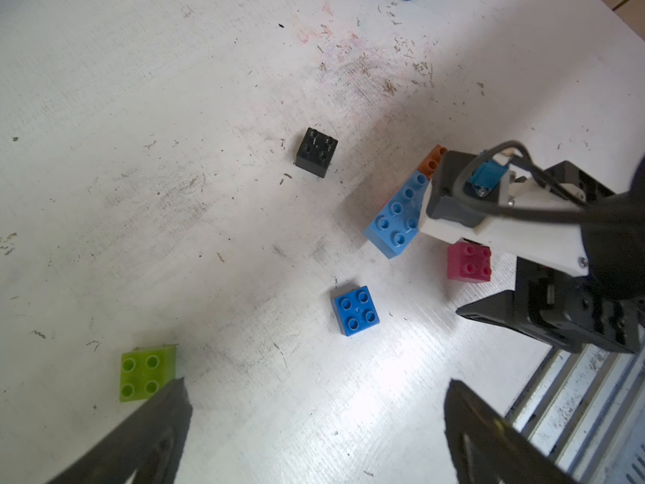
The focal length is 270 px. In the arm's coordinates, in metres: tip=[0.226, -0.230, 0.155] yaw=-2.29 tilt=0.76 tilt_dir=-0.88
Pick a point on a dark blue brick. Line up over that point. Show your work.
Dark blue brick: pixel (355, 310)
Spot straight below the gripper: (291, 352)
Gap right in the image ≈ 0.052 m
Gap up in the image ≈ 0.033 m
Image right, in the arm's axes = (cos(yaw), sin(yaw)) = (cos(-2.29), sin(-2.29)) = (-0.659, -0.752)
Image up, in the arm's axes = (-sin(yaw), cos(yaw)) = (0.752, -0.659)
Move = gap right × image right + gap up × image up = 0.052 × (-0.659, -0.752) + 0.033 × (0.752, -0.659) = (-0.009, -0.061) m
Target = tip + move = (0.226, -0.230) + (-0.009, -0.061) = (0.217, -0.291) m
Distance to move = √((-0.009)² + (-0.061)²) = 0.062 m
Lined up to begin with (within 0.02 m)? 0.062 ≥ 0.02, so no
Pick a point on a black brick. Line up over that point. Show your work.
Black brick: pixel (316, 151)
Spot straight below the gripper: (291, 352)
Gap right in the image ≈ 0.018 m
Gap up in the image ≈ 0.169 m
Image right, in the arm's axes = (cos(yaw), sin(yaw)) = (cos(-2.29), sin(-2.29)) = (-0.659, -0.752)
Image up, in the arm's axes = (-sin(yaw), cos(yaw)) = (0.752, -0.659)
Move = gap right × image right + gap up × image up = 0.018 × (-0.659, -0.752) + 0.169 × (0.752, -0.659) = (0.115, -0.125) m
Target = tip + move = (0.226, -0.230) + (0.115, -0.125) = (0.341, -0.355) m
Distance to move = √(0.115² + (-0.125)²) = 0.170 m
Lined up to begin with (within 0.02 m)? 0.170 ≥ 0.02, so no
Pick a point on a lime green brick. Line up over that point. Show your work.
Lime green brick: pixel (146, 374)
Spot straight below the gripper: (291, 352)
Gap right in the image ≈ -0.106 m
Gap up in the image ≈ -0.011 m
Image right, in the arm's axes = (cos(yaw), sin(yaw)) = (cos(-2.29), sin(-2.29)) = (-0.659, -0.752)
Image up, in the arm's axes = (-sin(yaw), cos(yaw)) = (0.752, -0.659)
Move = gap right × image right + gap up × image up = -0.106 × (-0.659, -0.752) + (-0.011) × (0.752, -0.659) = (0.062, 0.087) m
Target = tip + move = (0.226, -0.230) + (0.062, 0.087) = (0.288, -0.143) m
Distance to move = √(0.062² + 0.087²) = 0.107 m
Lined up to begin with (within 0.02 m)? 0.107 ≥ 0.02, so no
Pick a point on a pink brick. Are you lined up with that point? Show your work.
Pink brick: pixel (469, 261)
Spot straight below the gripper: (291, 352)
Gap right in the image ≈ 0.161 m
Gap up in the image ≈ 0.074 m
Image right, in the arm's axes = (cos(yaw), sin(yaw)) = (cos(-2.29), sin(-2.29)) = (-0.659, -0.752)
Image up, in the arm's axes = (-sin(yaw), cos(yaw)) = (0.752, -0.659)
Move = gap right × image right + gap up × image up = 0.161 × (-0.659, -0.752) + 0.074 × (0.752, -0.659) = (-0.050, -0.170) m
Target = tip + move = (0.226, -0.230) + (-0.050, -0.170) = (0.176, -0.400) m
Distance to move = √((-0.050)² + (-0.170)²) = 0.177 m
Lined up (within 0.02 m)? 0.177 ≥ 0.02, so no
